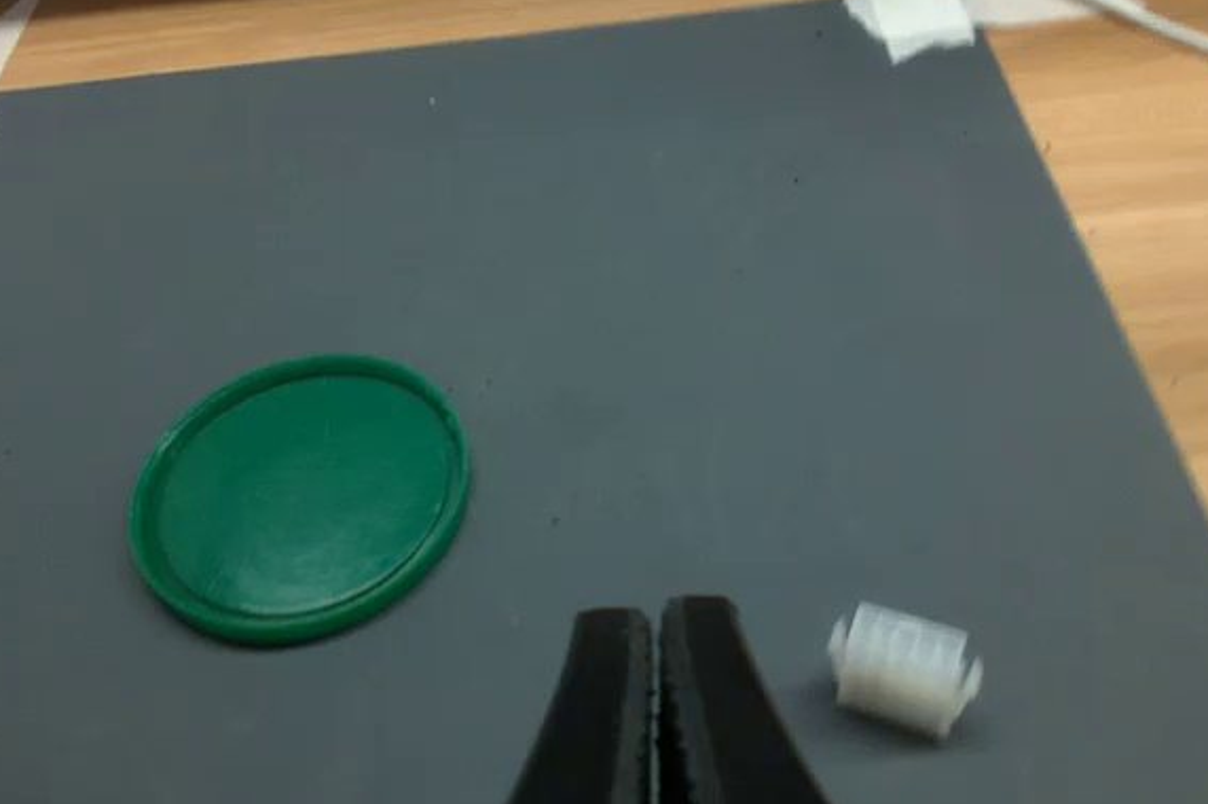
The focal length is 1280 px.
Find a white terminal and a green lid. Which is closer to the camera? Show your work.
White terminal: pixel (902, 673), depth ≈ 26.3 cm
Green lid: pixel (301, 500), depth ≈ 32.5 cm
Comparison: 26.3 < 32.5
Closer: white terminal
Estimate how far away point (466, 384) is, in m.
0.348
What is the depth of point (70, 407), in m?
0.361
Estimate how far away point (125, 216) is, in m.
0.414
